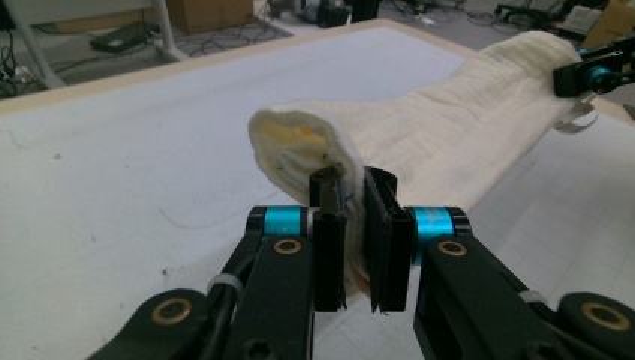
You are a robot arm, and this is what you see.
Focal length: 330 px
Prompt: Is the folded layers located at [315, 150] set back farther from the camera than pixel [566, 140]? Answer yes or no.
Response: No

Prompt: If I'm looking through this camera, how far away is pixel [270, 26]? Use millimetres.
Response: 2345 millimetres

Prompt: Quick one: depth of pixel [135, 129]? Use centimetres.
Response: 29.8 centimetres

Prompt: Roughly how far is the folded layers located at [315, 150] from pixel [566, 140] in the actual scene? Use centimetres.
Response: 35.2 centimetres

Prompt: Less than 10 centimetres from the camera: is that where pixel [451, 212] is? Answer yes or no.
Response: Yes

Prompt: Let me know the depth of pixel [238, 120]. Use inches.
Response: 12.6 inches

